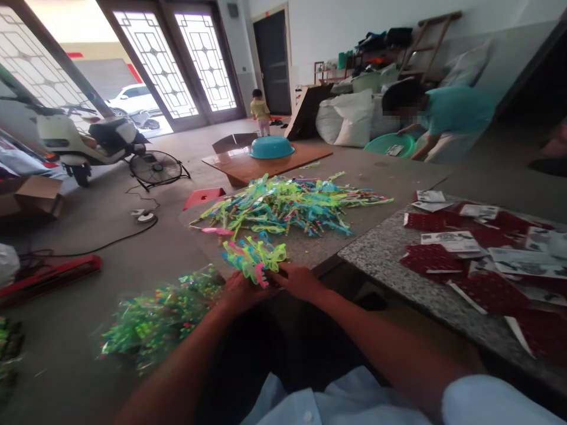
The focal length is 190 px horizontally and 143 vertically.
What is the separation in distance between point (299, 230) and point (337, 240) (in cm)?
13.1

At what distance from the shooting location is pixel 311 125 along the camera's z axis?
289.3 centimetres

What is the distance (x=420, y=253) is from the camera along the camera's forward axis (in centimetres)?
53.0

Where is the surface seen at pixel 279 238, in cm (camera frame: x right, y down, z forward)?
(-1.4, 11.7, 63.8)

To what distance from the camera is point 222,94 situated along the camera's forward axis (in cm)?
463.0

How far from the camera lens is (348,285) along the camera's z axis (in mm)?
950

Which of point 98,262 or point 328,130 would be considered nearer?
point 98,262

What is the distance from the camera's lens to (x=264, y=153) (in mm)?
1273

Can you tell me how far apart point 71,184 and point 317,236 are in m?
3.27

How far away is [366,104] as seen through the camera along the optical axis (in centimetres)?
220.8

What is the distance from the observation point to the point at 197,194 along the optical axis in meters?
1.30

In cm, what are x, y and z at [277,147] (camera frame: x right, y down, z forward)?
(-4.4, -58.3, 126.9)

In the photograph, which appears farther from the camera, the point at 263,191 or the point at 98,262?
the point at 98,262

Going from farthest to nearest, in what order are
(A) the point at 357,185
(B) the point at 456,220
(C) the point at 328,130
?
(C) the point at 328,130
(A) the point at 357,185
(B) the point at 456,220

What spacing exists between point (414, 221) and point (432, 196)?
214 millimetres

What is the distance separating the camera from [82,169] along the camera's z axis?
7.269ft

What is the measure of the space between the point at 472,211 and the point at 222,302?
0.84 meters

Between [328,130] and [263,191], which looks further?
[328,130]

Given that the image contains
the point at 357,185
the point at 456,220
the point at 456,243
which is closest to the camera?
the point at 456,243

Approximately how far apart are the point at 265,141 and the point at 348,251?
1121 mm

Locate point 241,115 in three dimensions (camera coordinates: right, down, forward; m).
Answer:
(-1.188, -3.602, 5.286)

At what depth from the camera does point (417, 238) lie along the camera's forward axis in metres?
0.60

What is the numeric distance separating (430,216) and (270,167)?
857 millimetres
